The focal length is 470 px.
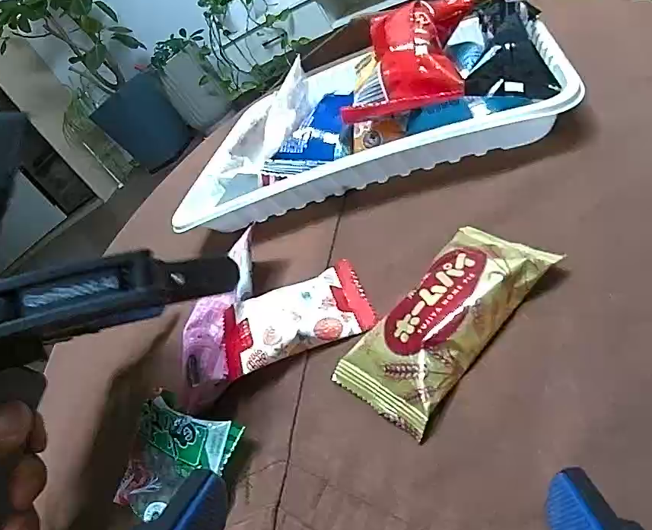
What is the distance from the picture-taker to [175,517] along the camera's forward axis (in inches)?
3.29

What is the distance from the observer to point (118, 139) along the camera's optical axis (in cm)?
237.1

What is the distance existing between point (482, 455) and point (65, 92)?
10.484ft

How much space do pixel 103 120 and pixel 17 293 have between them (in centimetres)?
254.7

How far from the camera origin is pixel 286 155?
0.302 m

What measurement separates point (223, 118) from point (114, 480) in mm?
2251

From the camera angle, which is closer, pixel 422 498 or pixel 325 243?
pixel 422 498

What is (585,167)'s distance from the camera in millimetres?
203

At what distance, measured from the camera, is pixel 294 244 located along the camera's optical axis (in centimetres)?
28.4

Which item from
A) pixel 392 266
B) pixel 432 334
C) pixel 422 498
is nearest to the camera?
pixel 422 498

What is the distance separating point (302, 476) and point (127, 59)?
2601mm

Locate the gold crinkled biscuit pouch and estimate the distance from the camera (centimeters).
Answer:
(446, 329), 16.0 centimeters

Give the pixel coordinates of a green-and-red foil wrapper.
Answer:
(180, 450)

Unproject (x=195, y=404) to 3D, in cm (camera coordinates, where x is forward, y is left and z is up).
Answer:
(21.2, 6.4, -6.4)

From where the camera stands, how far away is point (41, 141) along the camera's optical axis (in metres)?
2.655

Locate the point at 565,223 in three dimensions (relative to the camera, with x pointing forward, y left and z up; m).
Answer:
(0.186, -0.103, 0.022)

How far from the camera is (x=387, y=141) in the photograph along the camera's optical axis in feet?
0.935

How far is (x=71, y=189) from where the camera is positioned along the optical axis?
115.52 inches

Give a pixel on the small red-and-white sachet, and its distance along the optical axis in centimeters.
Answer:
[301, 325], 21.3 centimeters

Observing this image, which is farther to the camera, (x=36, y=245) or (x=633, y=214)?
(x=36, y=245)
